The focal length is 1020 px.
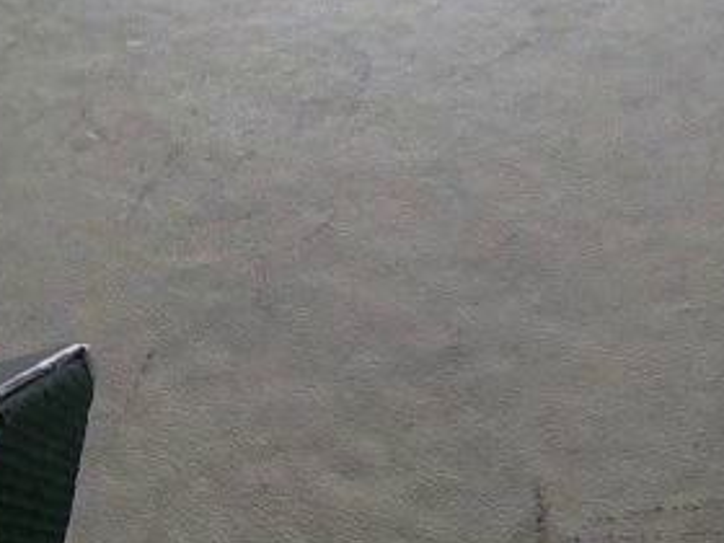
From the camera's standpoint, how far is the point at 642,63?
15.5cm

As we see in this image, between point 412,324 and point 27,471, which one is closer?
point 27,471

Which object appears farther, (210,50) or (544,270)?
(210,50)

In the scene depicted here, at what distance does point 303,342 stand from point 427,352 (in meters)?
0.01

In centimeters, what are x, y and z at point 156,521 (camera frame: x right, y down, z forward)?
(-2.2, 2.6, 10.9)

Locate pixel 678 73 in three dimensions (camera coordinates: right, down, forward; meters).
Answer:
(0.047, -0.030, 0.152)

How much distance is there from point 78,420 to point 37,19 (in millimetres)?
100

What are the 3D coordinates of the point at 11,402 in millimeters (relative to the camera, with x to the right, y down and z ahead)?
(-28, 10, 82)

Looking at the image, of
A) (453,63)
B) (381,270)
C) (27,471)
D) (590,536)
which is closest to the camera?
(27,471)

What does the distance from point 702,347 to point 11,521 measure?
0.08 metres

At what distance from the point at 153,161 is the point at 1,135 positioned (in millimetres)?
26

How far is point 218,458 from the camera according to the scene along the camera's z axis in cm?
11.3

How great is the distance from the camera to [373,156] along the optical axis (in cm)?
14.3

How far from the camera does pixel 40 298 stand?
0.13 m

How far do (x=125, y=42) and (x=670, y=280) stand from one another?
95mm

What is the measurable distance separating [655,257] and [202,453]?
2.35 inches

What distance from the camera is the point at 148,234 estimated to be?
137 millimetres

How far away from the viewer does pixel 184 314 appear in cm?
12.7

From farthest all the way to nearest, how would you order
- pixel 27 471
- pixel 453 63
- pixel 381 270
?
pixel 453 63, pixel 381 270, pixel 27 471

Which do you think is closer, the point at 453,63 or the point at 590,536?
the point at 590,536

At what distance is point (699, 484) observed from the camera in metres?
0.11

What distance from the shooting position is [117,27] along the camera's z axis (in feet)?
0.56

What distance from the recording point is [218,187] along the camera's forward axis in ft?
0.47
